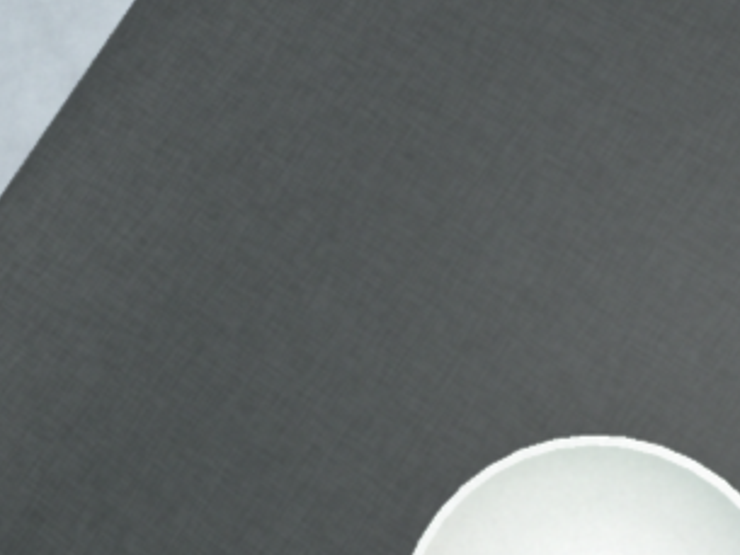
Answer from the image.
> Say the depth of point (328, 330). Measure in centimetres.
41.0 centimetres
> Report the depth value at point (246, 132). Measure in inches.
17.2 inches
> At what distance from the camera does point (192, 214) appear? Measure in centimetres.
43.6 centimetres
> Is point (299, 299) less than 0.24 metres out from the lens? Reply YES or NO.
NO
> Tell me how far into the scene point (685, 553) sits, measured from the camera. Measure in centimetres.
34.8 centimetres
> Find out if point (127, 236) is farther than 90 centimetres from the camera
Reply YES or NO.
NO
